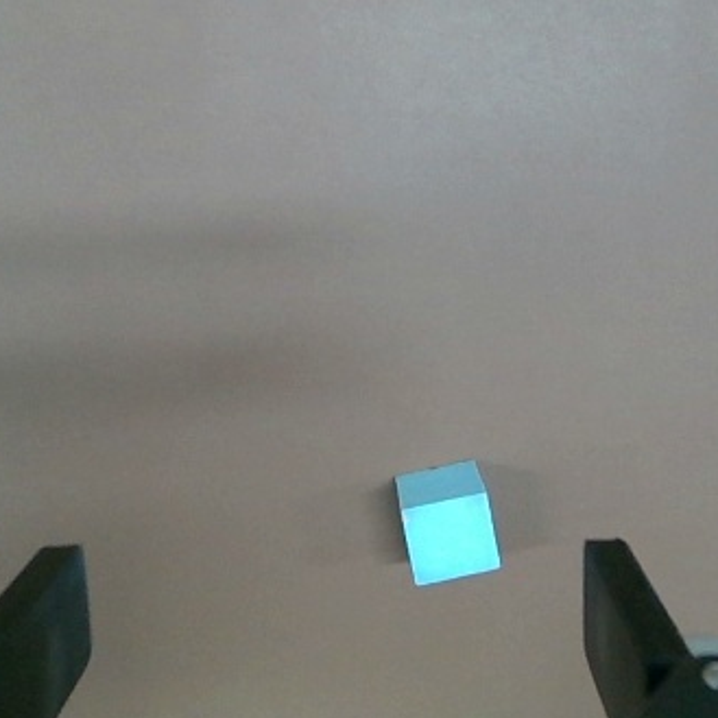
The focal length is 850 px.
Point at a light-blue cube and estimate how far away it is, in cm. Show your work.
Location: (444, 503)
Opposite edges: (437, 469), (459, 578)
Size in the image = √((459 − 437)² + (578 − 469)²) = 111 px
Real size ≈ 7.7 cm
Distance from the camera = focal length × real size ÷ size in the image = 850 × 7.7 ÷ 111 = 59.0 cm
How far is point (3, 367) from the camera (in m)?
0.62
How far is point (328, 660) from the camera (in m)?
0.66
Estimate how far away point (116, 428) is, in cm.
62.6
